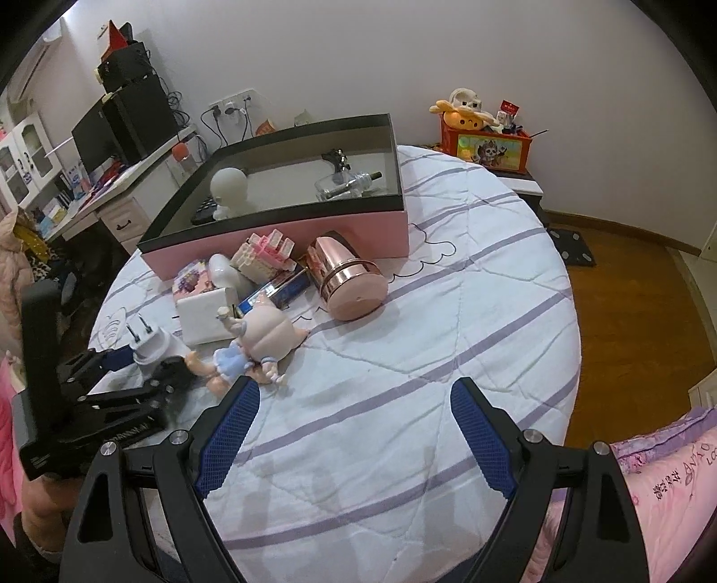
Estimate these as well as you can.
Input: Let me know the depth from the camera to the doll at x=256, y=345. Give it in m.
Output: 0.168
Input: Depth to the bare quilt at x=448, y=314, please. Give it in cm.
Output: 18.6
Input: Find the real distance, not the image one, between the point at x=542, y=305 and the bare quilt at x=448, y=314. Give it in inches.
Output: 3.1
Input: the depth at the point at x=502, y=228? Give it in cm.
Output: 22.7
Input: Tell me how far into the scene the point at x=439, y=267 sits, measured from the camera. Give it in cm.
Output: 21.2
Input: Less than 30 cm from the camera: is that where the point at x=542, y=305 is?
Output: yes
